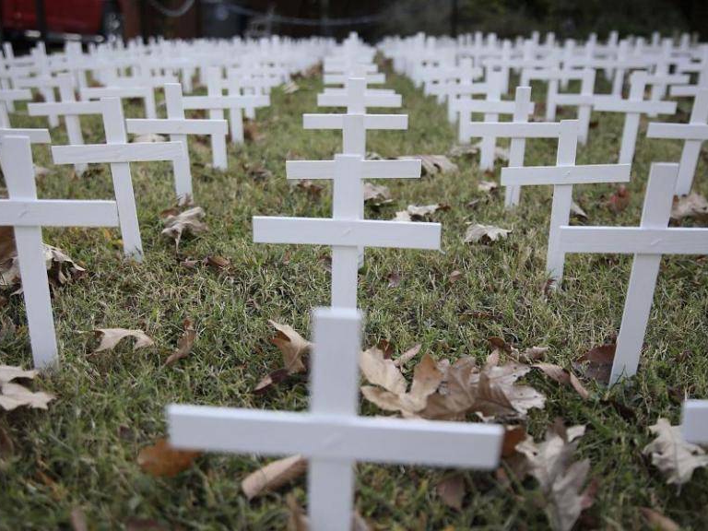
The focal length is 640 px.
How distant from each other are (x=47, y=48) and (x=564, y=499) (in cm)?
1148

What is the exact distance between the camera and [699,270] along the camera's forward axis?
287 centimetres

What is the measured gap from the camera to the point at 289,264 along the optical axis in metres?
2.80

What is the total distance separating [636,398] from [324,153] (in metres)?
3.11

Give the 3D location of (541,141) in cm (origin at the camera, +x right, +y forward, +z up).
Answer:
(158, 539, 105)

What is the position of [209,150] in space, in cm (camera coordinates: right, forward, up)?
(-106, 471, 85)

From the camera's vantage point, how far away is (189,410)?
4.12ft

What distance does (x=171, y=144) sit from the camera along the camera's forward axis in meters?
2.76

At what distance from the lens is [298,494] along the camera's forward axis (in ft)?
5.11

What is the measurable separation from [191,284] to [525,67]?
6286mm

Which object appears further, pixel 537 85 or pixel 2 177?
pixel 537 85

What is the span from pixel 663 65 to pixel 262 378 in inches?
290

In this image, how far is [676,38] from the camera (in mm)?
15188

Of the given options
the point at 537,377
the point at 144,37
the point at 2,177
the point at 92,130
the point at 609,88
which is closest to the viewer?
the point at 537,377

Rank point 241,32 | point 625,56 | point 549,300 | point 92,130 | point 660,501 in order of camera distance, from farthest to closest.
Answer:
point 241,32 > point 625,56 > point 92,130 > point 549,300 > point 660,501

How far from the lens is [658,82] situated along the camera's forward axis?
5664mm

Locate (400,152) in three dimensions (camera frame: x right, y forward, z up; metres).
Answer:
(0.35, 4.84, 0.86)

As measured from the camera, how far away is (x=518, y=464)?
1670mm

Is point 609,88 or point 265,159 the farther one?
point 609,88

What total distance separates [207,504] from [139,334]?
0.78m

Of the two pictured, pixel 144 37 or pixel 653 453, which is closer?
pixel 653 453

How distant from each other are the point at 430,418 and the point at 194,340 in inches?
34.9

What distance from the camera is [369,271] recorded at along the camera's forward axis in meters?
2.75
